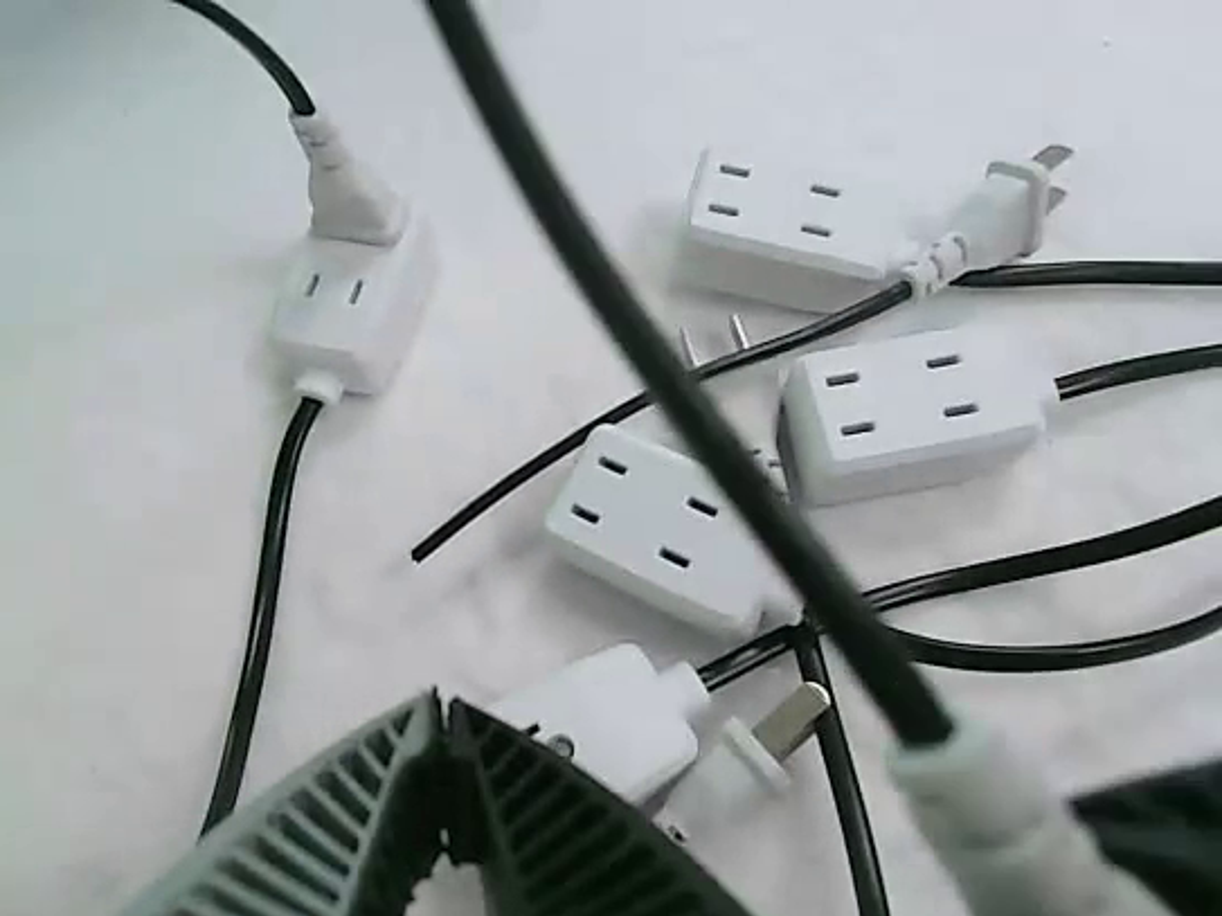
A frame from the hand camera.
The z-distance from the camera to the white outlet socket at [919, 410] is 22 centimeters.
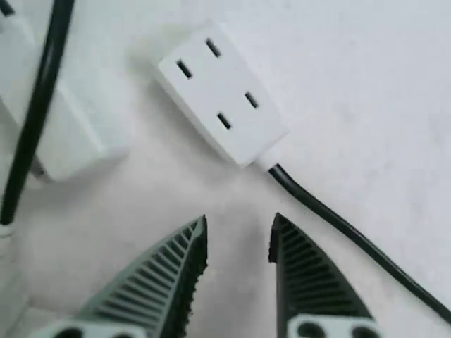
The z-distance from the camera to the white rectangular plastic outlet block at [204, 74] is 11 centimeters.
